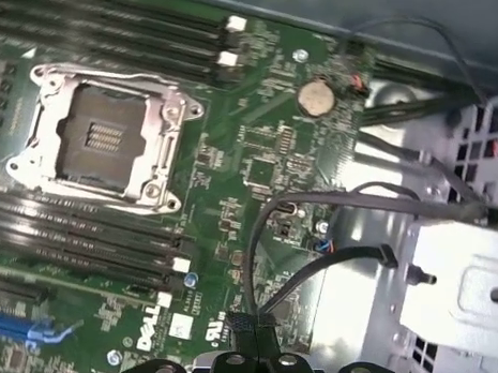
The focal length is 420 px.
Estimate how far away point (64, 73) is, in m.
0.24
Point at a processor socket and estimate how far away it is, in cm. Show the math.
Pixel: (105, 130)
Edges: (34, 119), (176, 151)
Size in the image = √((176 - 34)² + (151 - 119)²) = 146 px
Physical size ≈ 8.4 cm
Distance from the camera = focal length × physical size / size in the image = 420 × 8.4 / 146 = 24.2 cm
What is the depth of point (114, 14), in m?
0.24
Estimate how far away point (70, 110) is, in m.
0.24
